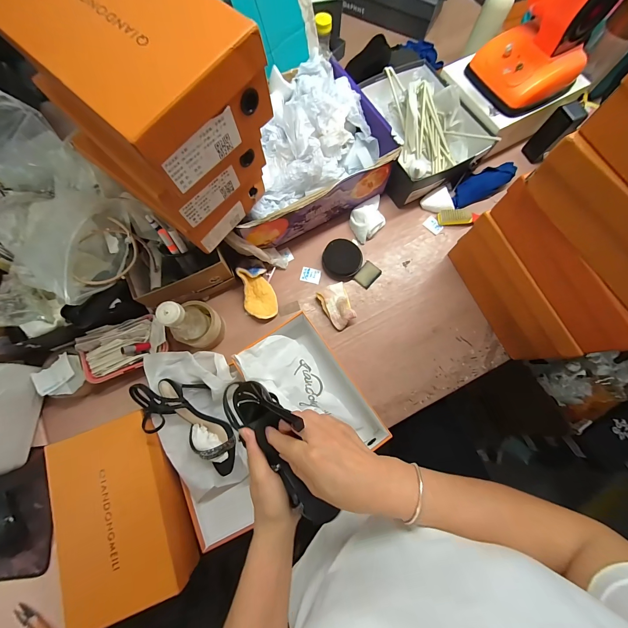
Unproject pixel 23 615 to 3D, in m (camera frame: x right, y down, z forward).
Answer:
(-0.498, 0.517, 0.482)

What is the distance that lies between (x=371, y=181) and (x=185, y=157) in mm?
440

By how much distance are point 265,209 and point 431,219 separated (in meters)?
0.418

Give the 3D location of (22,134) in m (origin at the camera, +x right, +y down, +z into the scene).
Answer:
(-0.514, -0.316, 0.495)

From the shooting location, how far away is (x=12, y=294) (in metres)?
0.517

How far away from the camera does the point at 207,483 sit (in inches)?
19.72

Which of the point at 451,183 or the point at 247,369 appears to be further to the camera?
the point at 451,183

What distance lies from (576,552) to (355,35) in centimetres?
127.4

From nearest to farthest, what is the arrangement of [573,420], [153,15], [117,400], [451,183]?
[153,15] < [117,400] < [451,183] < [573,420]

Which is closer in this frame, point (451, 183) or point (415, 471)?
point (415, 471)

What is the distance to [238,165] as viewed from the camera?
40.8 centimetres

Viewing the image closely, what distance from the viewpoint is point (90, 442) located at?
0.488 meters

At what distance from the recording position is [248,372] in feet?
1.656

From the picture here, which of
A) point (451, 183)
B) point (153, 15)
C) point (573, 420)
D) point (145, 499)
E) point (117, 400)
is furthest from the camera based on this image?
point (573, 420)

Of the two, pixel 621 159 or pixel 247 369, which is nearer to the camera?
pixel 621 159

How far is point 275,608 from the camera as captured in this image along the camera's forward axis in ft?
0.942

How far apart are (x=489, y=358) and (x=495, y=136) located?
507mm

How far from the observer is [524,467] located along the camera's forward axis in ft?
3.849

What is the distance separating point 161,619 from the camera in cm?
102.3

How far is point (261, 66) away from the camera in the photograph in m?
0.301

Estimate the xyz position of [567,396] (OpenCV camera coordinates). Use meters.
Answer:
(0.796, 0.259, 0.883)

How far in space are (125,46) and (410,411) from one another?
0.686m

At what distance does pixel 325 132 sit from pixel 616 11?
67.2 centimetres
